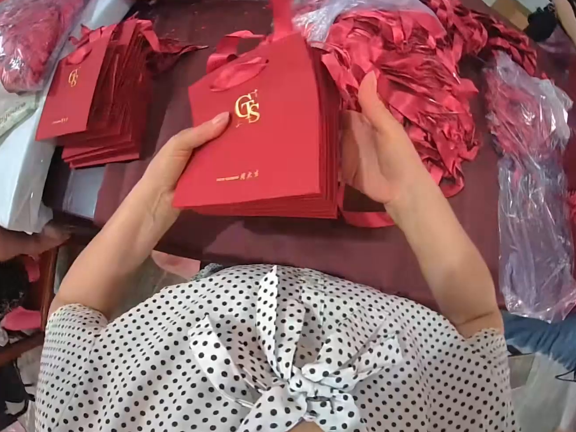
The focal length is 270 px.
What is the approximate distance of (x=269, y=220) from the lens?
1.113 ft

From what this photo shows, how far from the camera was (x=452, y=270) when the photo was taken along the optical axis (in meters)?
0.229

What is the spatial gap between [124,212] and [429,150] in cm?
40.3

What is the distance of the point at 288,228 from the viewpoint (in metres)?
0.337

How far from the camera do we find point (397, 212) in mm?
253

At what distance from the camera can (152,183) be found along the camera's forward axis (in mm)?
236

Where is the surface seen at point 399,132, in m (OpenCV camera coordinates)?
(0.096, -0.072, 0.209)

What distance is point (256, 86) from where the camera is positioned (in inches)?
8.41

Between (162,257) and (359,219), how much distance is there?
0.813 meters

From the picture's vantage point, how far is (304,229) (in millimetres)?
339

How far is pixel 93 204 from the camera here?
320 mm

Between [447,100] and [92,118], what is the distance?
1.602 feet

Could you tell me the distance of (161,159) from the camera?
0.229 metres

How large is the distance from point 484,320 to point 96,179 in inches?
21.91

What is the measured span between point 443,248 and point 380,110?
14.0 centimetres

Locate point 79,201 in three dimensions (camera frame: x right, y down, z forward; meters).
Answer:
(-0.312, -0.024, 0.316)

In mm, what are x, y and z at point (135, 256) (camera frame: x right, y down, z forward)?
(-165, 43, 257)
